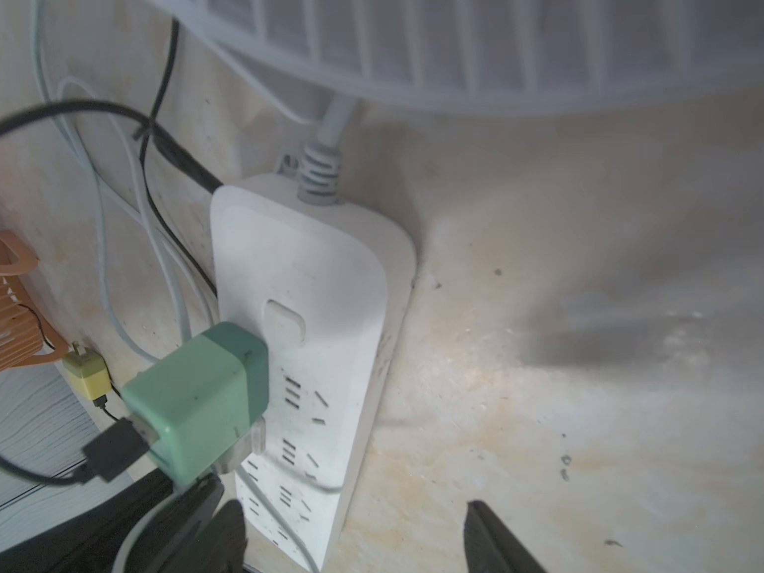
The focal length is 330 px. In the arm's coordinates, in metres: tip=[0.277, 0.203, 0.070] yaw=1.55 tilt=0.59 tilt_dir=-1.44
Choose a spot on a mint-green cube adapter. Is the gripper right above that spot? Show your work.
Mint-green cube adapter: pixel (201, 393)
Going straight down, the gripper lands at: (435, 380)
Offset right in the picture ≈ -0.059 m
Offset up in the picture ≈ 0.012 m (measured in the arm's xy plane; from this camera angle, the point appears below the landing spot)
Picture right, in the arm's axes = (cos(yaw), sin(yaw)) = (cos(1.55), sin(1.55)) = (0.021, 1.000)
Picture up, in the arm's axes = (-sin(yaw), cos(yaw)) = (-1.000, 0.021)
Move = offset right × picture right + offset up × picture up = -0.059 × (0.021, 1.000) + 0.012 × (-1.000, 0.021) = (-0.013, -0.059) m
Target = tip + move = (0.277, 0.203) + (-0.013, -0.059) = (0.264, 0.144) m
Length of the move = √((-0.013)² + (-0.059)²) = 0.060 m
Lined up (within 0.02 m)? 0.060 ≥ 0.02, so no
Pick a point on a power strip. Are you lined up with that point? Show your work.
Power strip: pixel (313, 267)
Going straight down, the gripper lands at: (435, 380)
Offset right in the picture ≈ -0.033 m
Offset up in the picture ≈ 0.050 m
Picture right, in the arm's axes = (cos(yaw), sin(yaw)) = (cos(1.55), sin(1.55)) = (0.021, 1.000)
Picture up, in the arm's axes = (-sin(yaw), cos(yaw)) = (-1.000, 0.021)
Move = offset right × picture right + offset up × picture up = -0.033 × (0.021, 1.000) + 0.050 × (-1.000, 0.021) = (-0.051, -0.032) m
Target = tip + move = (0.277, 0.203) + (-0.051, -0.032) = (0.226, 0.171) m
Length of the move = √((-0.051)² + (-0.032)²) = 0.060 m
Lined up (within 0.02 m)? 0.060 ≥ 0.02, so no
